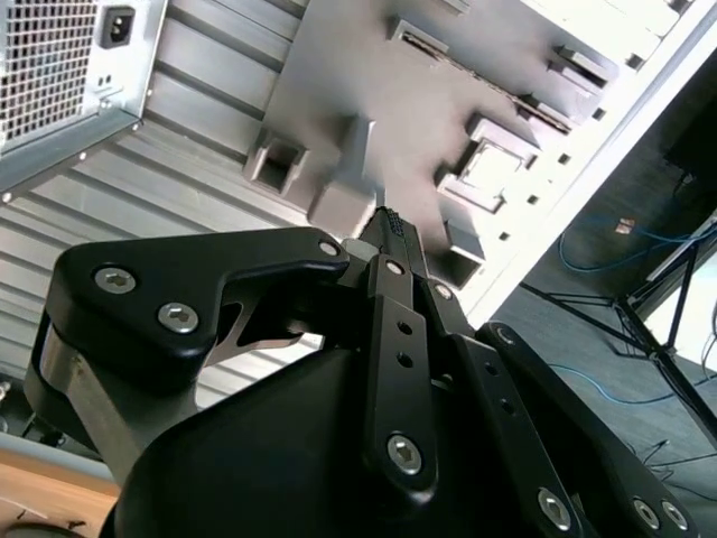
Operator: camera to the spot at (493, 386) distance pls
[cm] Just the number.
Robot: 9.1
Operator: Which is farther away in this picture, the spot at (365, 206) or the spot at (610, 322)?
Robot: spot at (610, 322)
Operator: I'd like to know how much farther the spot at (696, 252) is than the spot at (607, 452) from where the camera is. [cm] Just the number.
Robot: 104.9
